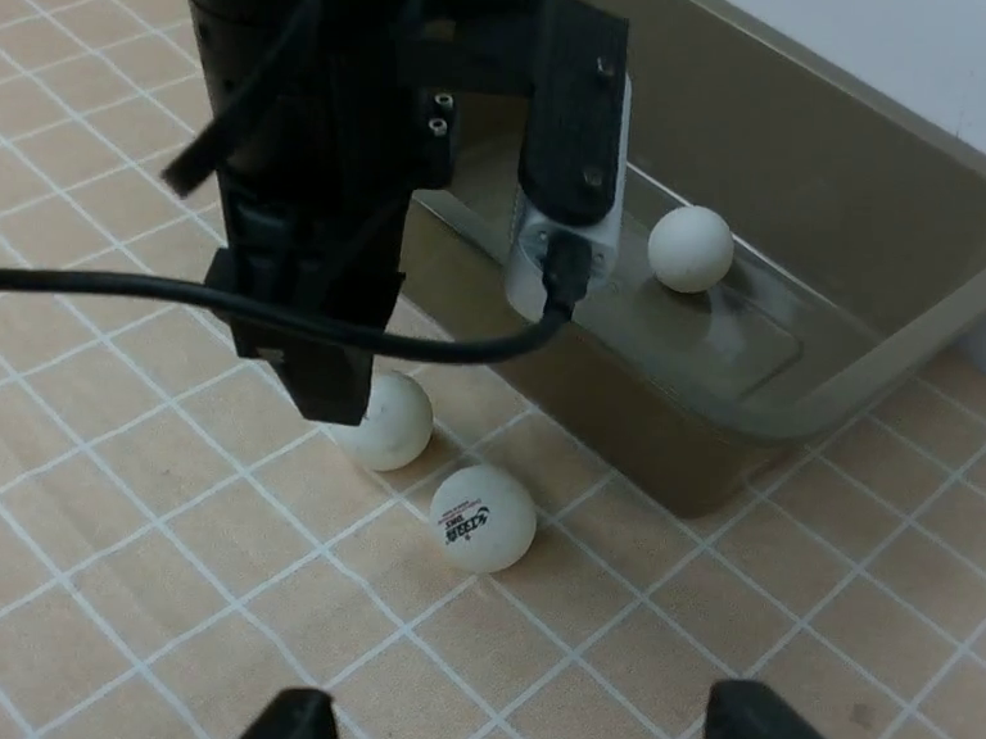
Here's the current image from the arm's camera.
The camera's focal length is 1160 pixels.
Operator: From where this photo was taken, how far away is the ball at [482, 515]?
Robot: 42.1 centimetres.
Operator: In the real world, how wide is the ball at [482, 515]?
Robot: 3.7 centimetres.
